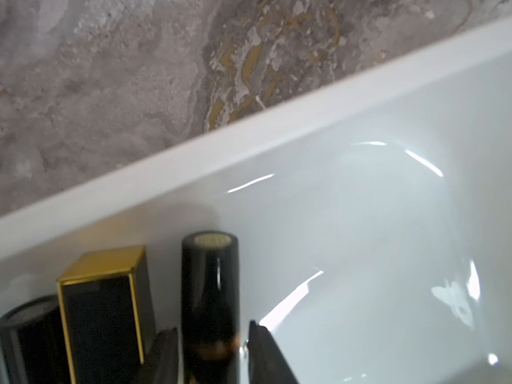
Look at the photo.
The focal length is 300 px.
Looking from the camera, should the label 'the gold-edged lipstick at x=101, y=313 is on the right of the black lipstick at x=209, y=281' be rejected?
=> yes
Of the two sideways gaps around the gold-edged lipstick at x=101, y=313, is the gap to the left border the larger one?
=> no
